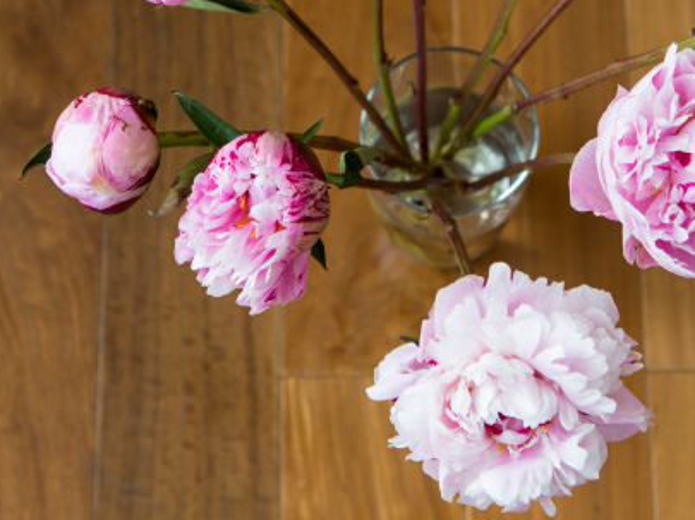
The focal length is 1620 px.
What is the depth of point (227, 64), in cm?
119.7
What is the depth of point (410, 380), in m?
0.708
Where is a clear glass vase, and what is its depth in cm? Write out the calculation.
Pixel: (462, 165)
Edge pixels: (445, 268), (459, 47)
Span in the image = √((459 − 445)² + (268 − 47)²) = 221 px
True span ≈ 13.7 cm
Depth = focal length × true span ÷ span in the image = 1620 × 13.7 ÷ 221 = 100.4 cm
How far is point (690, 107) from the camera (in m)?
0.678
